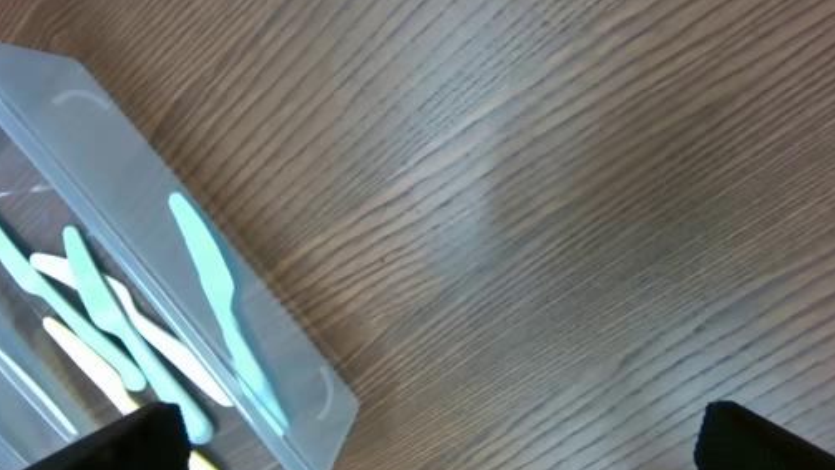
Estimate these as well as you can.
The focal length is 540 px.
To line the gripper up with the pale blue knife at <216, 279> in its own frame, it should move 14.1 centimetres to the left and 10.1 centimetres down.
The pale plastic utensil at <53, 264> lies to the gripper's left.
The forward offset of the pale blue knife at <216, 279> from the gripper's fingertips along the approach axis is 22.5 centimetres.
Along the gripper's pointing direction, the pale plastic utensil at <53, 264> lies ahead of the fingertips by 25.2 centimetres.
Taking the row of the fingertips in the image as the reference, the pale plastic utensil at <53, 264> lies above it.
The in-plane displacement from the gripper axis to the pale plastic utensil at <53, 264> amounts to 26.6 centimetres to the left and 10.6 centimetres down.
